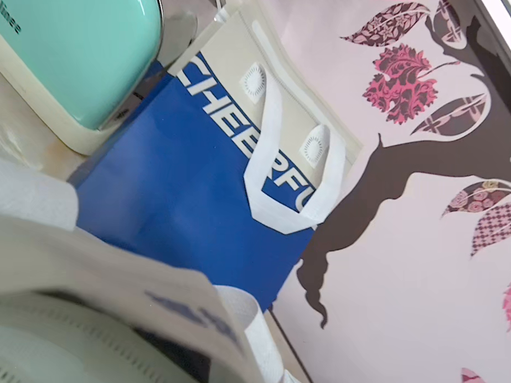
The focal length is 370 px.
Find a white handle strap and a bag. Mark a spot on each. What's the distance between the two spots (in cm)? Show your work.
White handle strap: at (269, 212), depth ≈ 33.4 cm
Bag: at (211, 187), depth ≈ 31.5 cm
Difference in the image plane ≈ 5.4 cm
Depth difference = 33.4 - 31.5 = 1.9 cm
Distance = sqrt(difference in the image plane^2 + depth difference^2) = sqrt(5.4^2 + 1.9^2) = 5.7 cm
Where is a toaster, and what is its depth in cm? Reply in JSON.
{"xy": [81, 12], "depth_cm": 34.0}
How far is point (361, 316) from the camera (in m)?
0.56
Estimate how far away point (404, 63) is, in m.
0.45
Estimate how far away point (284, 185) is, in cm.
34.1
